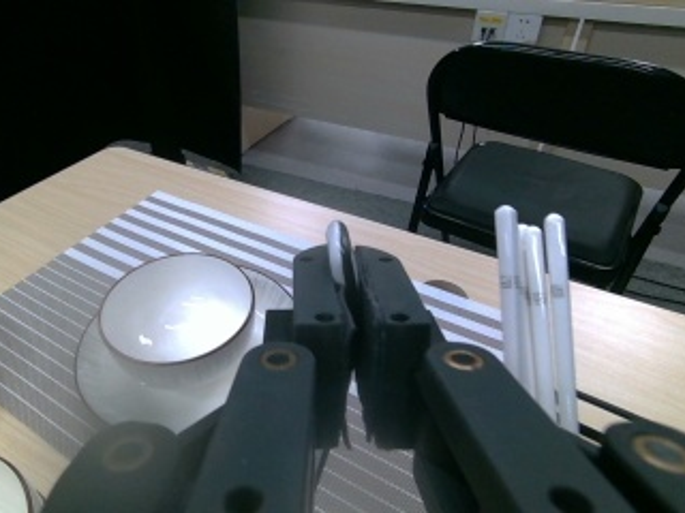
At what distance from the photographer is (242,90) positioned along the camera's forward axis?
1.857m

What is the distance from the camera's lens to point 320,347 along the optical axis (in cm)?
7.9

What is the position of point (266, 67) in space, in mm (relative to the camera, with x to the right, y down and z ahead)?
(-292, -724, 1752)

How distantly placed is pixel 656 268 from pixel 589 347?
4.655 feet

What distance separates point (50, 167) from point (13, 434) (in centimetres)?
144.1

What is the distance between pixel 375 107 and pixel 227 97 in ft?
1.714

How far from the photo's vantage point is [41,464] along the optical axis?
1.019ft

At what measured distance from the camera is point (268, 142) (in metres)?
2.173

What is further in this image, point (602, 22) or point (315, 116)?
point (315, 116)

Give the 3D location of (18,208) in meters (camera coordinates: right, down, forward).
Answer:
(-0.414, -0.061, 0.555)

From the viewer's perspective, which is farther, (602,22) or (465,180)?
(602,22)

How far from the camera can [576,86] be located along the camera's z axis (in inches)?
29.18

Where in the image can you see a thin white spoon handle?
(339, 249)

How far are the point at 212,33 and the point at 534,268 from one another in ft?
4.689

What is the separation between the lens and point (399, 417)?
0.082m

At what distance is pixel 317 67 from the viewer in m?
1.668

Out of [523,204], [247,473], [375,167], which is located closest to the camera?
[247,473]

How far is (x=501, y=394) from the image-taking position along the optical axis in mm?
64
